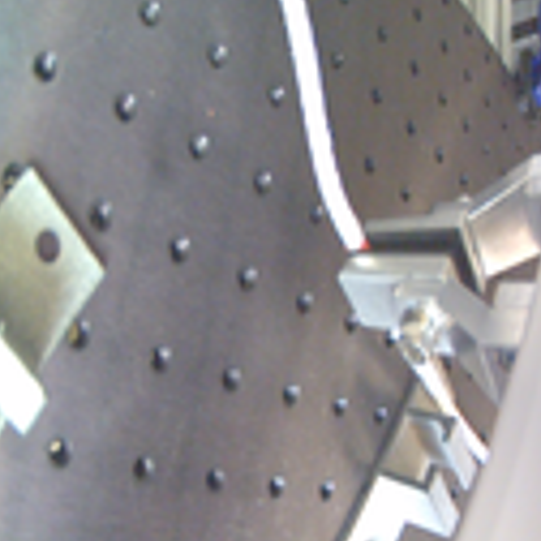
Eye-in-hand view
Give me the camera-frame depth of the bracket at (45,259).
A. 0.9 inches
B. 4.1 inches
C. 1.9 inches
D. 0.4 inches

B.

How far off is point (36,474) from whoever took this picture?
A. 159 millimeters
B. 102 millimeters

B.

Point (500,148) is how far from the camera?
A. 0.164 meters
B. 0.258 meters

B.

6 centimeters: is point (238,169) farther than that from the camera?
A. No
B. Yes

B.

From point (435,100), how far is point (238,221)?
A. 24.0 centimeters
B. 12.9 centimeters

B.

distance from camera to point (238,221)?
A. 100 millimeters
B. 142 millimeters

B.

